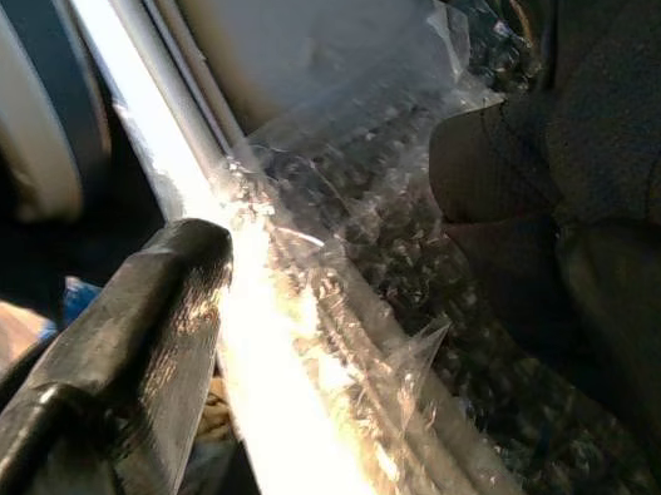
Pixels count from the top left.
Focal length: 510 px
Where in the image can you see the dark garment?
x=630, y=97
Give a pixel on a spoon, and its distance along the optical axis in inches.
Spoon not found
